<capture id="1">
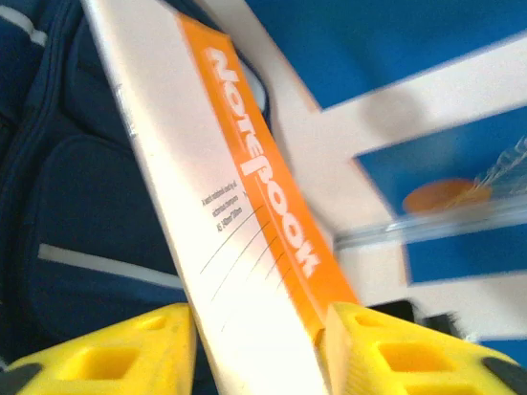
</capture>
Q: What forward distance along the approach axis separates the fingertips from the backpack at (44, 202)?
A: 14.8 centimeters
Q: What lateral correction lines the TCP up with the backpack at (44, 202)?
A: 14.4 centimeters to the left
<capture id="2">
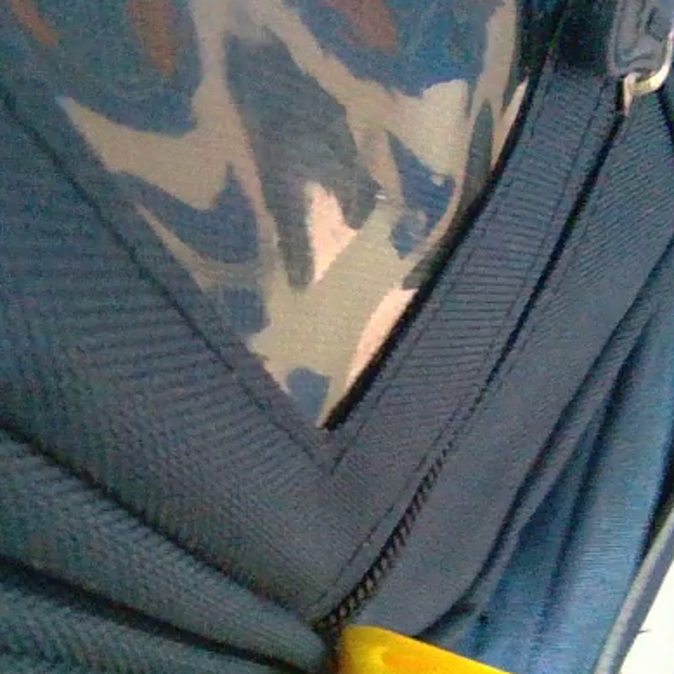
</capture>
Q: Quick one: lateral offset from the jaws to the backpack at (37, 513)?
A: 1.9 centimeters to the left
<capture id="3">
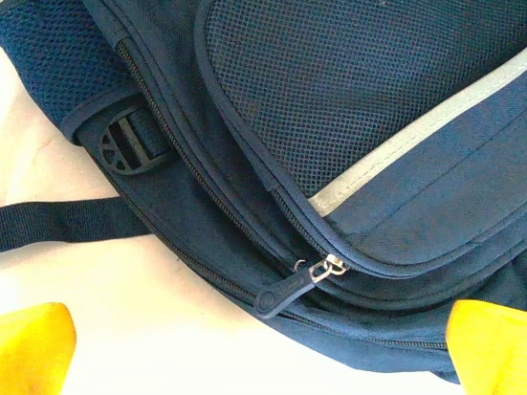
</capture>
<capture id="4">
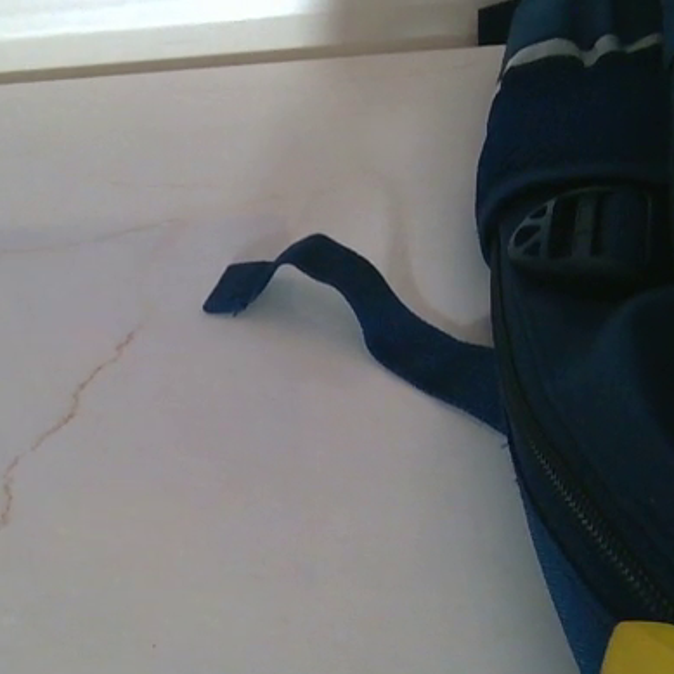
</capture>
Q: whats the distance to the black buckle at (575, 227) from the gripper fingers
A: 15.3 centimeters
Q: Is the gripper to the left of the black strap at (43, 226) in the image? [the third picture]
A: No
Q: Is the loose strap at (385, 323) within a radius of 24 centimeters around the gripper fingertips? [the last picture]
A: Yes
